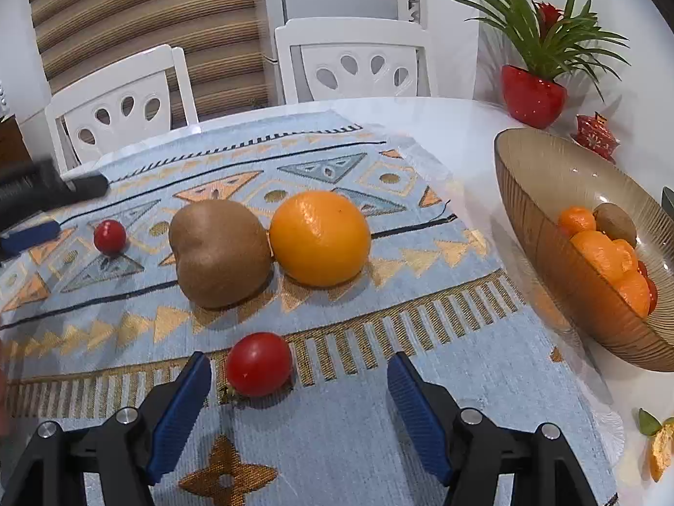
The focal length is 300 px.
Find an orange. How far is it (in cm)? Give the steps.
Pixel: (320, 237)
Edge pixels: (308, 190), (332, 287)
Apparent span = √((332 - 308)² + (287 - 190)²) = 100 px
Physical span ≈ 5.4 cm
Depth = focal length × physical span / apparent span = 300 × 5.4 / 100 = 16.2 cm
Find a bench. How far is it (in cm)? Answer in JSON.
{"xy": [457, 119], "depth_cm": 40.4}
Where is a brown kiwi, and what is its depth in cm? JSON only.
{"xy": [218, 252], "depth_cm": 14.4}
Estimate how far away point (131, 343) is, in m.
0.160
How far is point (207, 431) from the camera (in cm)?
12.4
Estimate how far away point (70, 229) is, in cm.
24.8
